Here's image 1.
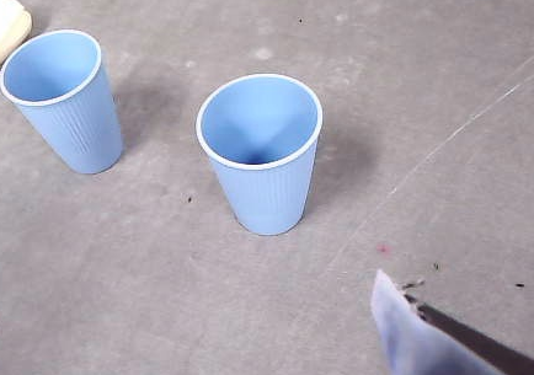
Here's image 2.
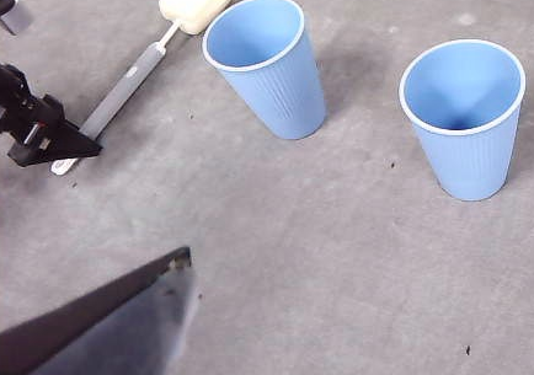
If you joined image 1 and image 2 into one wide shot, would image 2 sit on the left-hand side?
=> yes
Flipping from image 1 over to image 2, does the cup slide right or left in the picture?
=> right
